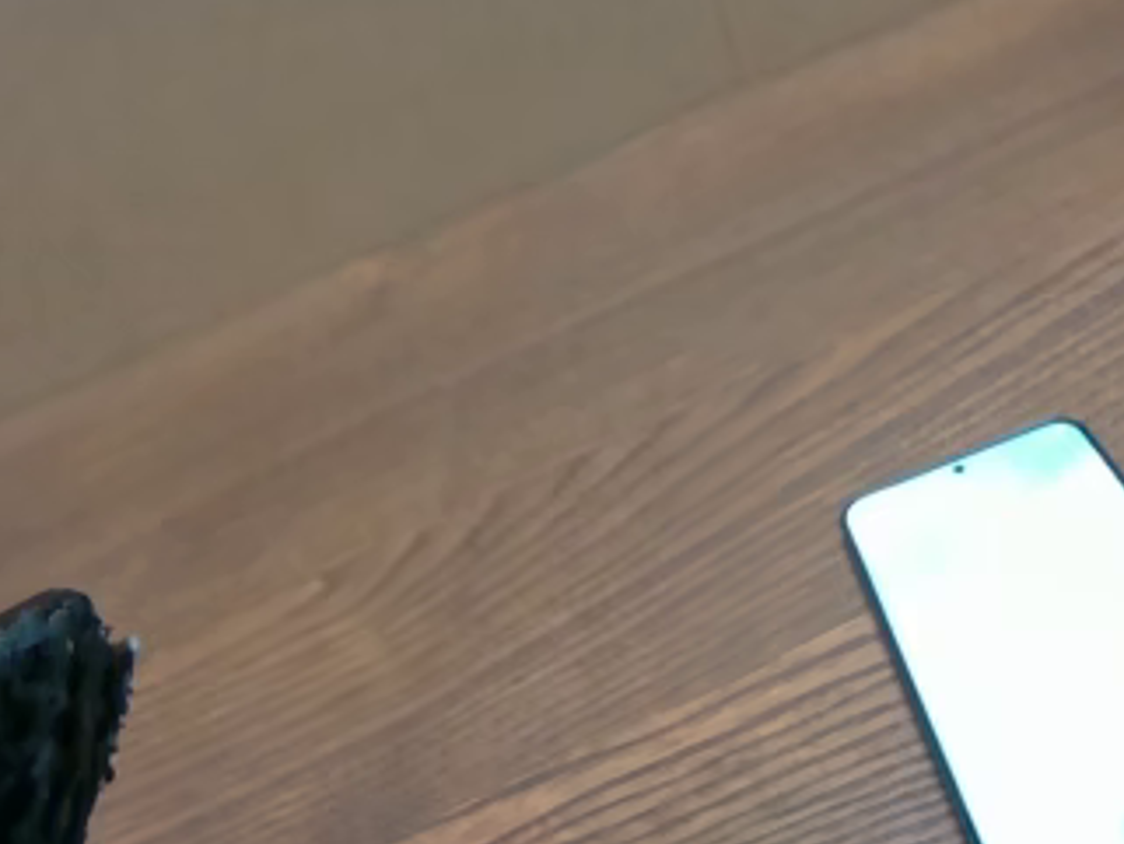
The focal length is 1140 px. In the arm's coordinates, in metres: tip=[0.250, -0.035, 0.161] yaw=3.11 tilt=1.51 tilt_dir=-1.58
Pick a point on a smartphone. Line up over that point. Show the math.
Smartphone: at (1034, 586)
Spot straight below the gripper: below the image
Offset right in the image: about 0.043 m
Offset up in the image: about 0.147 m
Image right, in the arm's axes = (cos(yaw), sin(yaw)) = (cos(3.11), sin(3.11)) = (-1.000, 0.032)
Image up, in the arm's axes = (-sin(yaw), cos(yaw)) = (-0.032, -1.000)
Move = offset right * image right + offset up * image up = 0.043 * (-1.000, 0.032) + 0.147 * (-0.032, -1.000) = (-0.048, -0.146) m
Goal = tip + move = (0.250, -0.035) + (-0.048, -0.146) = (0.202, -0.181) m
Distance to move = sqrt((-0.048)^2 + (-0.146)^2) = 0.154 m
Already lined up (within 0.02 m)? 0.154 >= 0.02, so no
